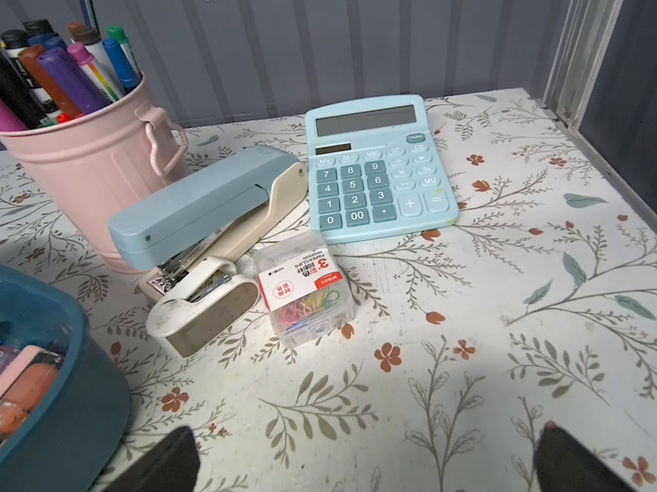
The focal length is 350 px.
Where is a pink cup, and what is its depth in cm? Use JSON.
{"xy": [100, 159], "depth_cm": 22.0}
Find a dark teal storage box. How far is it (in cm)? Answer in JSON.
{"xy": [31, 485], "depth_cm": 14.2}
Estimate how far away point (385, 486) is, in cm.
16.8
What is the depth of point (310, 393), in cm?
20.1
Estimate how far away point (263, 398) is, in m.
0.200
